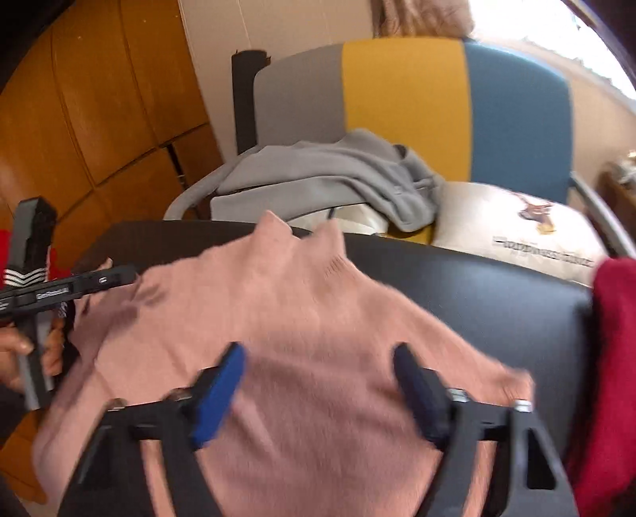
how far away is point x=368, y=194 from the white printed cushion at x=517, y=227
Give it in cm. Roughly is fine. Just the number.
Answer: 34
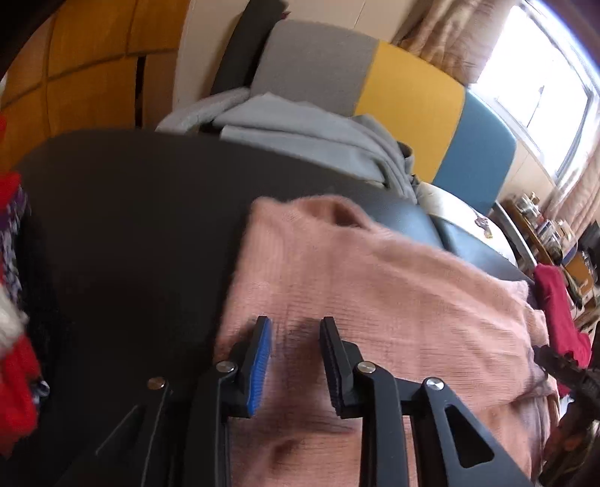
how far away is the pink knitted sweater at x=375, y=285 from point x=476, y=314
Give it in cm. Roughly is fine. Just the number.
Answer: 10
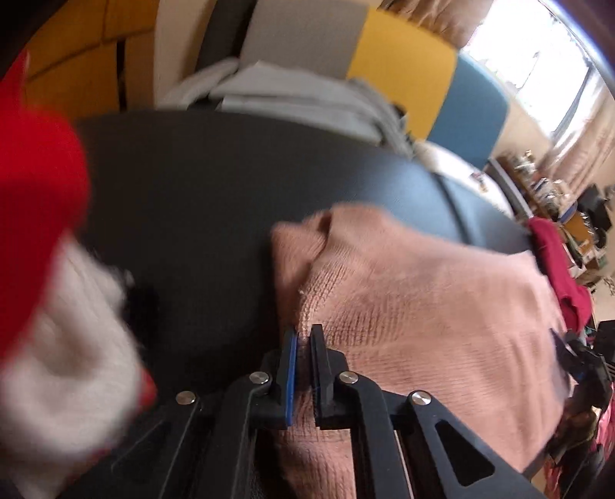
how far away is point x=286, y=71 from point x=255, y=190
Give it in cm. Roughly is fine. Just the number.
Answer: 59
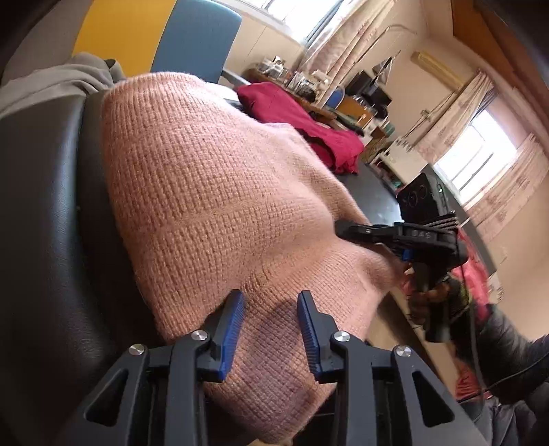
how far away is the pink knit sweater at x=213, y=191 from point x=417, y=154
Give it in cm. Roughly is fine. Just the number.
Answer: 304
